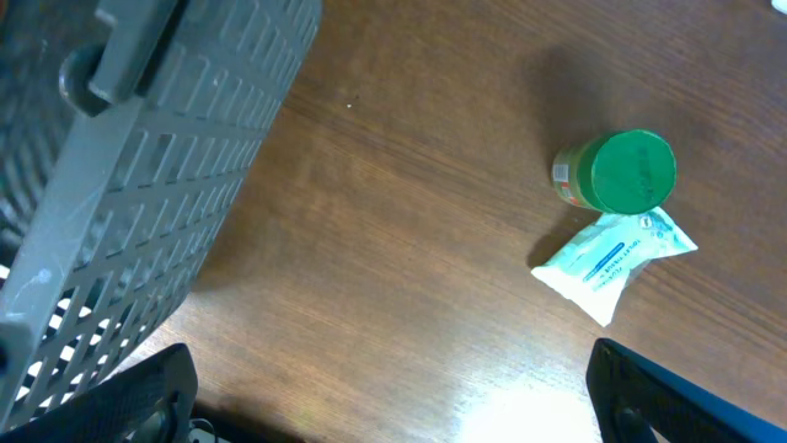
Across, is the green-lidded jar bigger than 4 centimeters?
Yes.
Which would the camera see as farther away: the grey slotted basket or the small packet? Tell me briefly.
The small packet, I'd say.
